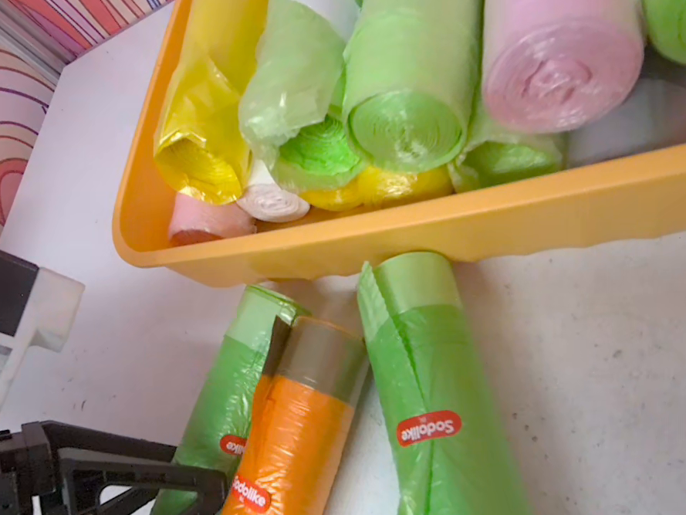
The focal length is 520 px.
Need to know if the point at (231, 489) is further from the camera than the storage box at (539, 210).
Yep
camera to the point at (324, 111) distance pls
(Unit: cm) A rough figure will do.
The depth is 21 centimeters.
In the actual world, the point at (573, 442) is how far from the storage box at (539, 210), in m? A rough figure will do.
Roughly 0.09 meters in a straight line.
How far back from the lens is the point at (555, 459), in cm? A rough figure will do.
Approximately 20 centimeters.
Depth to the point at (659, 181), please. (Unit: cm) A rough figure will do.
About 16 centimeters from the camera.
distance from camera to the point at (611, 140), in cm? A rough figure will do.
I'd estimate 20 centimeters.
